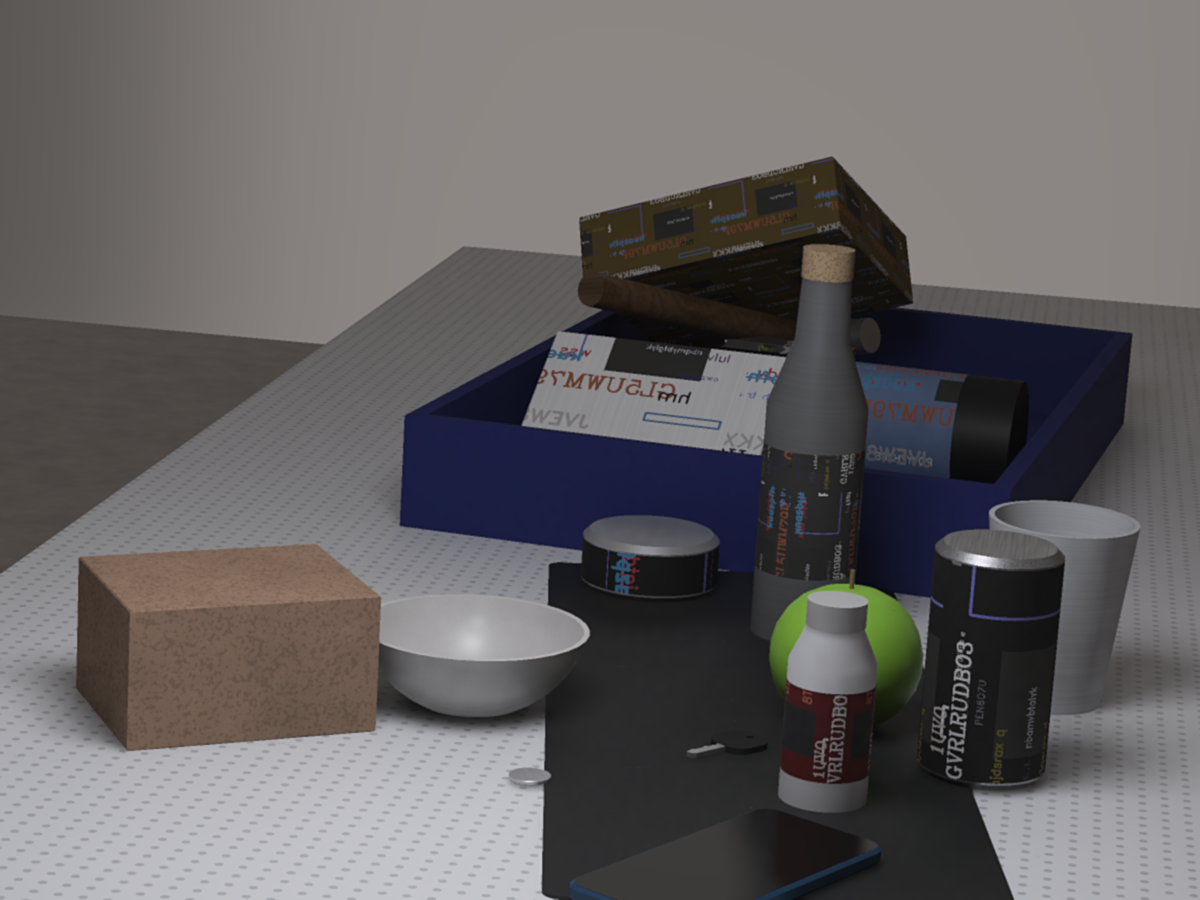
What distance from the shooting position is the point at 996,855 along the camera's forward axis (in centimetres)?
143.6

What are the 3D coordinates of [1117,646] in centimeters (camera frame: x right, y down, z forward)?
(31.1, 11.8, 180.3)

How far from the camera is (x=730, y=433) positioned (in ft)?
6.489

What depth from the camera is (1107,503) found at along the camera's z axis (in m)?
2.160

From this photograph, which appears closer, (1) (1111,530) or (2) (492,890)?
(2) (492,890)

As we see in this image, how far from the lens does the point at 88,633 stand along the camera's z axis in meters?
1.577

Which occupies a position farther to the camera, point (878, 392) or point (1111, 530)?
point (878, 392)

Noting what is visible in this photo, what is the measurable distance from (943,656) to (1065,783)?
0.099m

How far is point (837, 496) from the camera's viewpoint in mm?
1742

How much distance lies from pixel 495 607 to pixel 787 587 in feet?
0.618

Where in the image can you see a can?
[650,558]

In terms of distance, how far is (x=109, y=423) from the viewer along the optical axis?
5.497m

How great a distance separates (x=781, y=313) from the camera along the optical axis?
2.299 meters

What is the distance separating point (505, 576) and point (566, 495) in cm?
9.1

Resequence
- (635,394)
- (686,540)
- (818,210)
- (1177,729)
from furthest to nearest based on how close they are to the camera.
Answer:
(818,210) → (635,394) → (686,540) → (1177,729)

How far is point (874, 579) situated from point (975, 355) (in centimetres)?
59.1

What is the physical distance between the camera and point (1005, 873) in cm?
141.7

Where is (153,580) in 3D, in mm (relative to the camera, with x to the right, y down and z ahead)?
(-231, 68, 1553)
